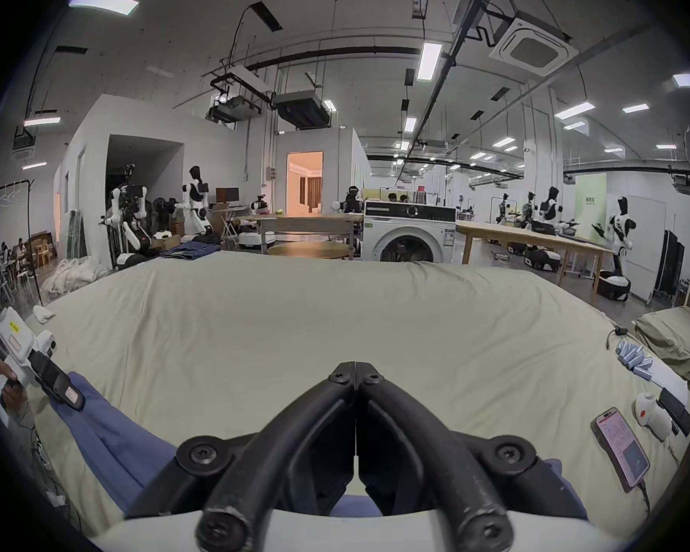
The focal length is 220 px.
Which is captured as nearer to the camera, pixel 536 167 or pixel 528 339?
pixel 528 339

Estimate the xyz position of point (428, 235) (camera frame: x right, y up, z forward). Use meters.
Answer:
(0.521, 0.250, 1.287)

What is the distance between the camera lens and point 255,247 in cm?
382.1

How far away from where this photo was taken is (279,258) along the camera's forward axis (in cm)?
99.6

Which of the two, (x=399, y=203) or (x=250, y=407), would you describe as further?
(x=399, y=203)

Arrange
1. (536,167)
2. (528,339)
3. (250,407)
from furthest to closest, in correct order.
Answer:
(536,167) → (528,339) → (250,407)

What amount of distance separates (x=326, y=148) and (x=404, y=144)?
353.5cm

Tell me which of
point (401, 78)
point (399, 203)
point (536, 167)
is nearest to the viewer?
point (399, 203)

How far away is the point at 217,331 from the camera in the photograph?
402mm

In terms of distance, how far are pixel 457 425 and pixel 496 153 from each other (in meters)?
9.402

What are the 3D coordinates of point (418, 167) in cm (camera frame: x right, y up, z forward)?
(265.3, 393.5, 702.4)

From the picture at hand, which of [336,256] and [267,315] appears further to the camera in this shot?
[336,256]

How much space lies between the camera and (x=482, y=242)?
17.822ft

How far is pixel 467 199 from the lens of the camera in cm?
665.7

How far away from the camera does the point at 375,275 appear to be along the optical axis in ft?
2.584

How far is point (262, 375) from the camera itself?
303mm

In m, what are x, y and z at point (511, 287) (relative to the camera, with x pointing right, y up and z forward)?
(0.610, -0.046, 0.655)

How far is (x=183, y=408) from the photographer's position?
0.695 ft

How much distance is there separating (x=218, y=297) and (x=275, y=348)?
29.8 centimetres

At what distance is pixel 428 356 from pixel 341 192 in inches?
244.49

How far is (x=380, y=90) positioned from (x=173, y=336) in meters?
8.740

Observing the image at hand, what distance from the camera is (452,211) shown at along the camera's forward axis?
1.226m

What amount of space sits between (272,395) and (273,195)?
676.7 cm
